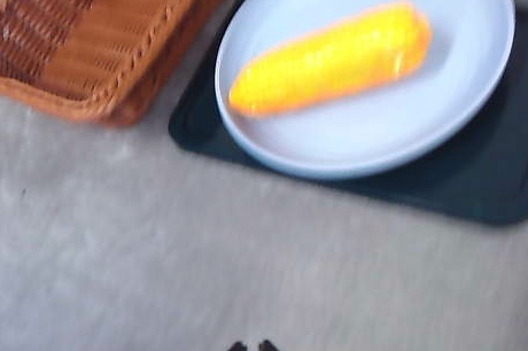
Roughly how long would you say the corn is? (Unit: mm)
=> Roughly 136mm
